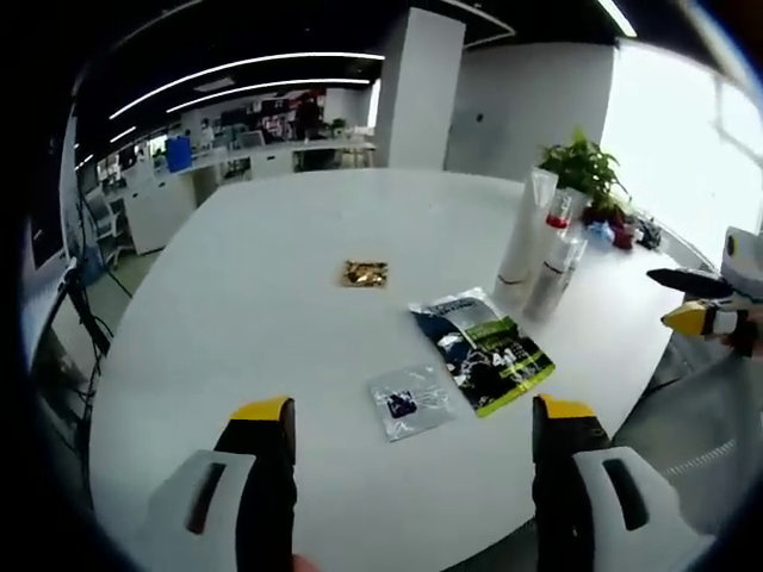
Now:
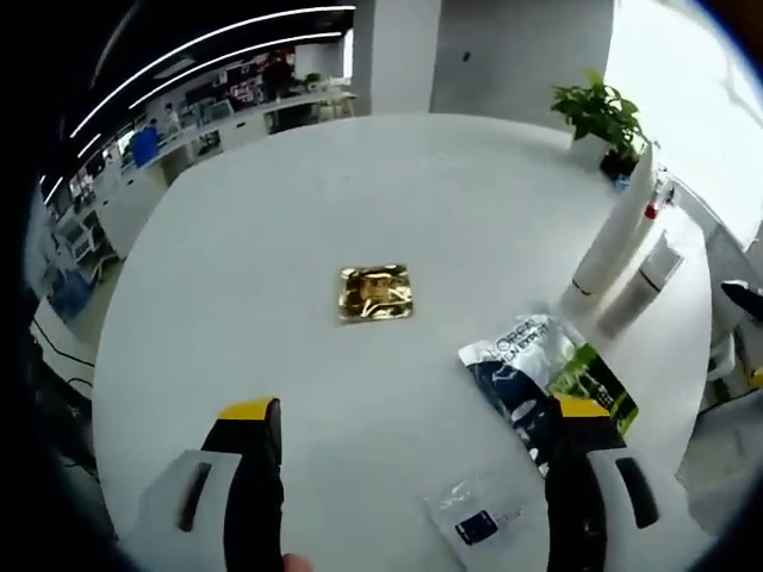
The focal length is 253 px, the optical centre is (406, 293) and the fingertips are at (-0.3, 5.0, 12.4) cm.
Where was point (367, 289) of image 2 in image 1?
[360, 271]
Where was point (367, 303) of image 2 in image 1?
[358, 279]
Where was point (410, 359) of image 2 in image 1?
[378, 306]
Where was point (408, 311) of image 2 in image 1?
[383, 285]
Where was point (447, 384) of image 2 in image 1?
[398, 320]
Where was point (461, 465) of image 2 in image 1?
[396, 364]
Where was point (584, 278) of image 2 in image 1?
[504, 271]
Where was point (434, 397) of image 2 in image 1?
[388, 325]
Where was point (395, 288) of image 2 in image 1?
[377, 274]
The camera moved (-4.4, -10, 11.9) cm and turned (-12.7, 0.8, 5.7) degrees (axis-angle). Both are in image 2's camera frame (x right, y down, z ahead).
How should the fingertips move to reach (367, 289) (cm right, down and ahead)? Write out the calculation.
Match in image 1: (360, 271)
Lens distortion: small
Corrected for the turn = (360, 271) rotated by (12.7, -0.8, -5.7) degrees = (349, 218)
Shift in y = 218 - 289 = -71 px
Pixels from centre = 218 - 293 = -75 px
Depth = (focal length * move down - pixels from centre * move ahead) / shift = (253 * (-10) - (-75) * 11.9) / (-71) = (-2530 - (-892.5)) / (-71) = -1637.5 / (-71) = 23.1 cm
Right of the camera = (x - centre x) * depth / focal length = (367 - 406) * 23.1 / 253 = -3.6 cm
Down from the camera = (y - centre y) * depth / focal length = (289 - 293) * 23.1 / 253 = -0.4 cm
From the fingertips = (right, down, depth) - fingertips = (-3.6, -0.4, 23.1) - (-0.3, 5.0, 12.4) = (-3.3, -5.4, 10.7) cm
Would closing now pinch that exact spot? no
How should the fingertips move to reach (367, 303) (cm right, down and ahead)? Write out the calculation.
Match in image 1: (358, 279)
Lens distortion: small
Corrected for the turn = (358, 279) rotated by (12.7, -0.8, -5.7) degrees = (348, 226)
Shift in y = 226 - 303 = -77 px
Pixels from centre = 226 - 293 = -67 px
Depth = (focal length * move down - pixels from centre * move ahead) / shift = (253 * (-10) - (-67) * 11.9) / (-77) = (-2530 - (-797.3)) / (-77) = -1732.7 / (-77) = 22.5 cm
Right of the camera = (x - centre x) * depth / focal length = (367 - 406) * 22.5 / 253 = -3.5 cm
Down from the camera = (y - centre y) * depth / focal length = (303 - 293) * 22.5 / 253 = 0.9 cm
From the fingertips = (right, down, depth) - fingertips = (-3.5, 0.9, 22.5) - (-0.3, 5.0, 12.4) = (-3.2, -4.1, 10.1) cm
Would closing now pinch that exact spot? no
